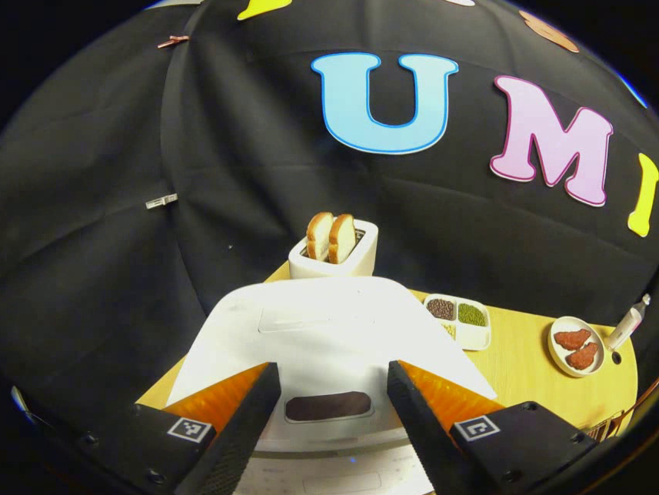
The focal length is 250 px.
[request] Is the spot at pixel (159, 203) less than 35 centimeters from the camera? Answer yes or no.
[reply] no
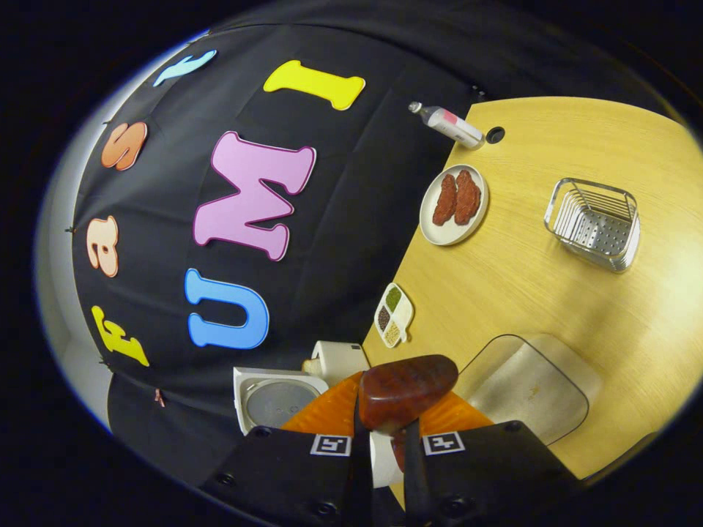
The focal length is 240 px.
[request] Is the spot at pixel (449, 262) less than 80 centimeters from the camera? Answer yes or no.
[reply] yes
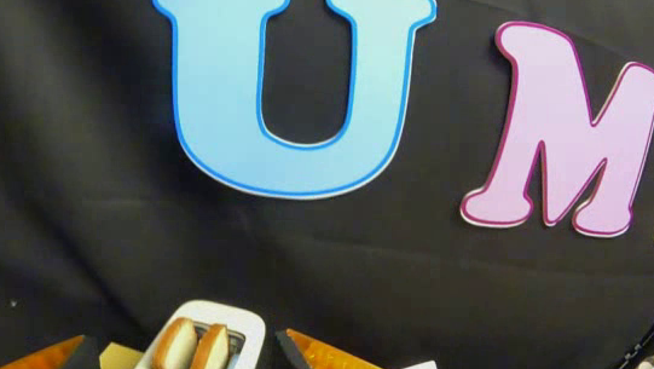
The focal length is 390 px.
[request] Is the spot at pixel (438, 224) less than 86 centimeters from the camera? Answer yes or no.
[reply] yes
